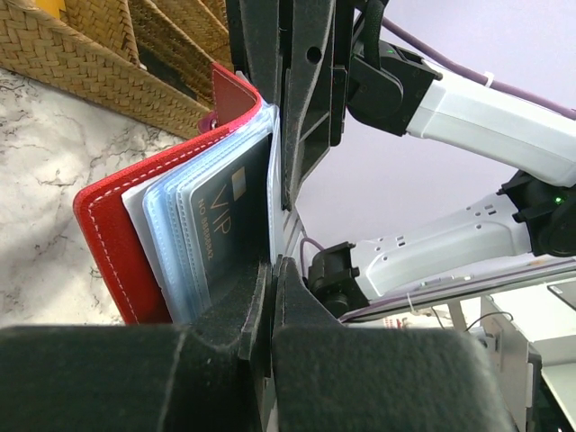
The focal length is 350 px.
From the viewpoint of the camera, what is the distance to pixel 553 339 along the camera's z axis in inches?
94.97

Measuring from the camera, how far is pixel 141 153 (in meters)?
0.348

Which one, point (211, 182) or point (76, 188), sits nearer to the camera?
point (211, 182)

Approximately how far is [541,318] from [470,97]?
280.6 centimetres

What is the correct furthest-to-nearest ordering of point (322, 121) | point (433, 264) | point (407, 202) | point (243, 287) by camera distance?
point (407, 202) > point (433, 264) > point (322, 121) > point (243, 287)

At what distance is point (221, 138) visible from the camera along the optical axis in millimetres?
122

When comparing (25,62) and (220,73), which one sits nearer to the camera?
(220,73)

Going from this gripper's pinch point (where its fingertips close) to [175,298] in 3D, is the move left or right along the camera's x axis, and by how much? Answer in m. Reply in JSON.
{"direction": "left", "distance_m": 0.030}

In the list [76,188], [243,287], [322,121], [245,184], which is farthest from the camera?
[76,188]

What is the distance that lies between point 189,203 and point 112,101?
0.820 ft

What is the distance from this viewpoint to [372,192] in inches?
28.93

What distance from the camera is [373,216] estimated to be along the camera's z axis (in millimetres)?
757

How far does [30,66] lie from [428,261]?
41.1cm

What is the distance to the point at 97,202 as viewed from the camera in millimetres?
92

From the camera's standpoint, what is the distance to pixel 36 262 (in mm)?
219

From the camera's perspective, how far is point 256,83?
0.598 feet

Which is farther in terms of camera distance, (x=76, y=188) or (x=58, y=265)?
(x=76, y=188)

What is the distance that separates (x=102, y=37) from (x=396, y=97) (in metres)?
0.243

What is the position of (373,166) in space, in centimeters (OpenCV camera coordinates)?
(16.7, -10.9, 71.2)

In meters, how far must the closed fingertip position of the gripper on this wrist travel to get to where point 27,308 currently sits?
0.164

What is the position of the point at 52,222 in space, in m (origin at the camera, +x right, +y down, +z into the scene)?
(-0.162, 0.002, 0.237)

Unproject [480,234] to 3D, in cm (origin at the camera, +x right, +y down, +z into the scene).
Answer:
(20.9, 1.6, 38.8)

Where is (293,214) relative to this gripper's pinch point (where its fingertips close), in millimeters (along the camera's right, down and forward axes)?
(13, -31, 622)

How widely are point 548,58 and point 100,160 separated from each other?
26.55 inches

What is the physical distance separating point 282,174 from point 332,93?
77mm

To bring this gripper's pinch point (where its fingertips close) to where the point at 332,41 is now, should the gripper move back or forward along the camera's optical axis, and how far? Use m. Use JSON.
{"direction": "forward", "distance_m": 0.043}

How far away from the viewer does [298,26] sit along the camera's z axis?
178 mm
